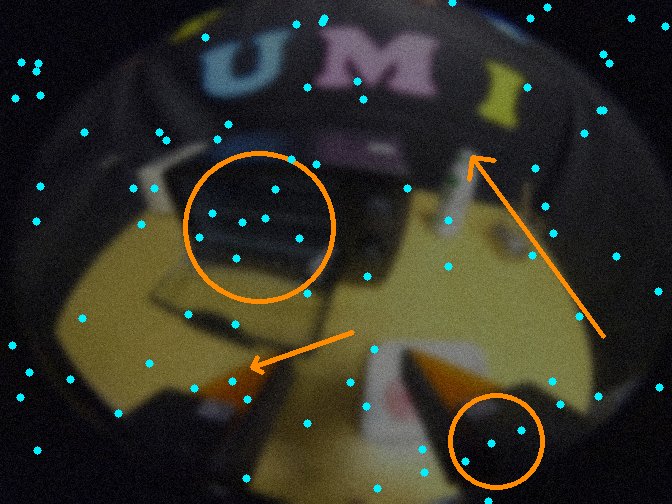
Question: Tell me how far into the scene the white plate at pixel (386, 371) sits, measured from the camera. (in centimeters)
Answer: 22cm.

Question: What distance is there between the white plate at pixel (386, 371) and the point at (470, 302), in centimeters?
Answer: 18cm.

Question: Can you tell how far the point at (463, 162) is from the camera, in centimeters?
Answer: 33cm.

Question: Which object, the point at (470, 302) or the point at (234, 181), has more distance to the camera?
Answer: The point at (234, 181).

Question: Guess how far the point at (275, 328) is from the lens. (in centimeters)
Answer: 27cm.

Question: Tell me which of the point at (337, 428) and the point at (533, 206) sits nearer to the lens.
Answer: The point at (337, 428).

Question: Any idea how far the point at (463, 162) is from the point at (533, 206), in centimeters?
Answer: 73cm.

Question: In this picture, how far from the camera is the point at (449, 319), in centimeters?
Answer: 28cm.

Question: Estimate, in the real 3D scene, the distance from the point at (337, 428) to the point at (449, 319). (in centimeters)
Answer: 22cm.

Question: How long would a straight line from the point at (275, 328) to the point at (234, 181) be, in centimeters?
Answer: 31cm.

